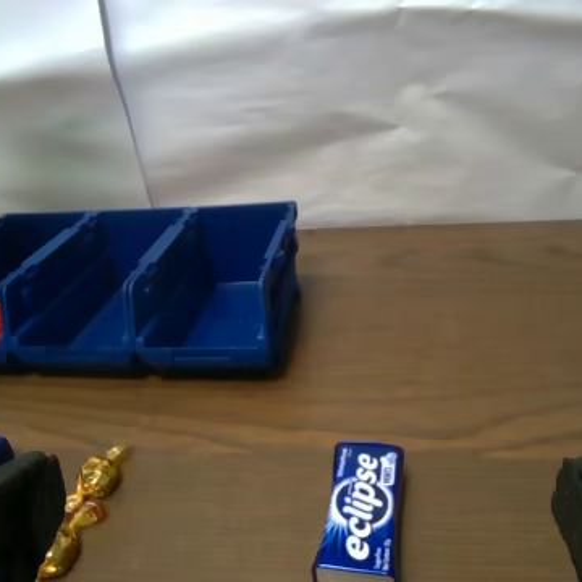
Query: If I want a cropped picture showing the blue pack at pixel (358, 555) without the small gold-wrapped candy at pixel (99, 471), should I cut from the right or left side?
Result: Left
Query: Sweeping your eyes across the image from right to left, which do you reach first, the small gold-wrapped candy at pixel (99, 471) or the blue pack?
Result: The blue pack
